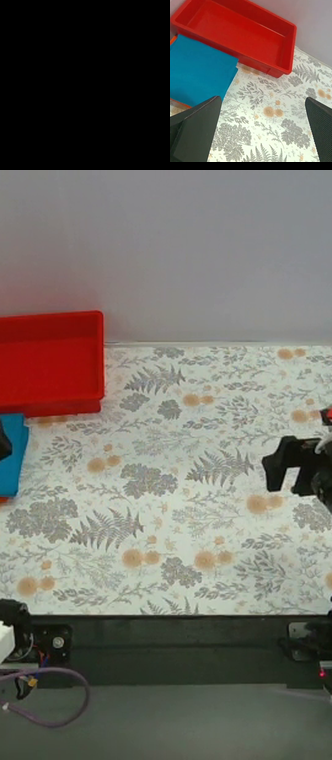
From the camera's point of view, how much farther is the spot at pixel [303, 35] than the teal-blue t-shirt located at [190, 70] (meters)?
Roughly 0.256 m.
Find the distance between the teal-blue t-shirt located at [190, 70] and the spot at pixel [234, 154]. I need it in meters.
They're about 0.275 m apart.
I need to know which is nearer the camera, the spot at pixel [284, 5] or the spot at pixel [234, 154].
Closer: the spot at pixel [234, 154]
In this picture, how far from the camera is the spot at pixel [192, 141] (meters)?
That's 0.094 m.
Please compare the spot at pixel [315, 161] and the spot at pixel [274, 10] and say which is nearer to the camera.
The spot at pixel [315, 161].
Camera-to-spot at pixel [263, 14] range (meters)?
Around 0.671 m.
